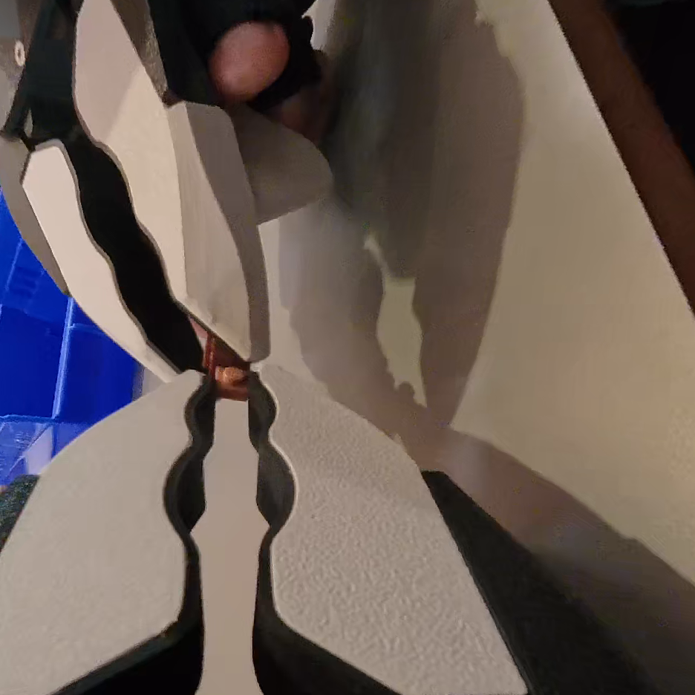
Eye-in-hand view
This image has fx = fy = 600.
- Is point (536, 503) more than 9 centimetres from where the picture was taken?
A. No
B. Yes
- B. Yes
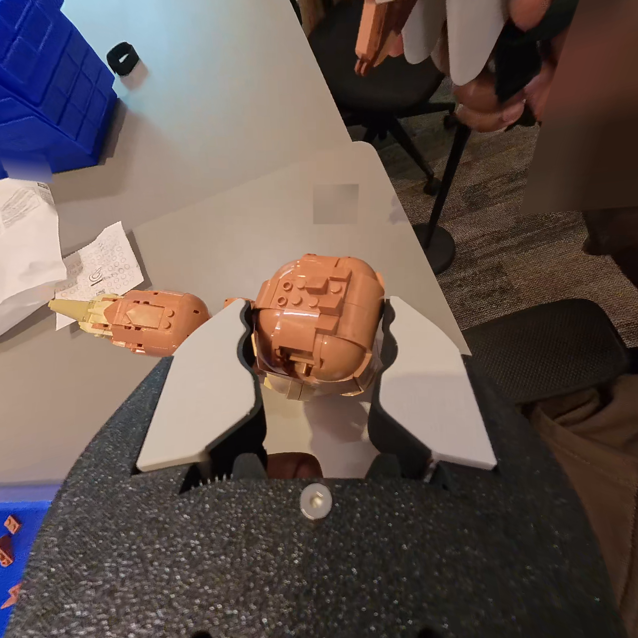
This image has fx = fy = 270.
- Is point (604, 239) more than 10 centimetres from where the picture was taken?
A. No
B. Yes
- B. Yes
